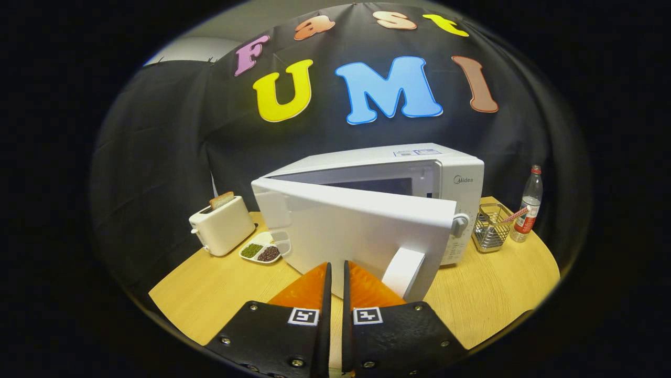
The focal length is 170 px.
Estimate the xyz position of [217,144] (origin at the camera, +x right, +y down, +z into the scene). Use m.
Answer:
(-0.670, -0.321, 0.727)

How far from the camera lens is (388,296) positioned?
0.275 ft

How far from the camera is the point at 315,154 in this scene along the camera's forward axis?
2.132 feet

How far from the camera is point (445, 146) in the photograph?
0.49 meters

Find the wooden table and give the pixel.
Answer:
(487, 298)

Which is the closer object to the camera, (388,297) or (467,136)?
(388,297)

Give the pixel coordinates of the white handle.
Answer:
[403, 273]

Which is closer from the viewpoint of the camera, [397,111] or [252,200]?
[397,111]

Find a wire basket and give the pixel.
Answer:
(490,231)

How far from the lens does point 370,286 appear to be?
98 mm

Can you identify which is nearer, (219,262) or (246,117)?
(219,262)

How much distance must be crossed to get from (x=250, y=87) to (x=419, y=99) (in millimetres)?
749

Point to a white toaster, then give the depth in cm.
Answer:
(223,226), 46.0 cm

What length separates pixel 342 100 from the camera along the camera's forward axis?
539mm

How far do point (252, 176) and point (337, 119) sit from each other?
0.50 m

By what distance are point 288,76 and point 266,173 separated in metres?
0.52

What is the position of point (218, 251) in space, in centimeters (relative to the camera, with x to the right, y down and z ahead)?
(-40.2, 21.2, 43.4)

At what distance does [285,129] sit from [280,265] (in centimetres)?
57.5

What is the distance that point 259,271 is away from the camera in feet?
1.25

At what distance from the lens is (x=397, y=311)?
0.06 m

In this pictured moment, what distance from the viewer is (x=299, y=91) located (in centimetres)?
55.4

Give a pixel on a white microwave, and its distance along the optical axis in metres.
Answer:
(419, 168), 0.219 metres

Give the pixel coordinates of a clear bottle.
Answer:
(531,201)
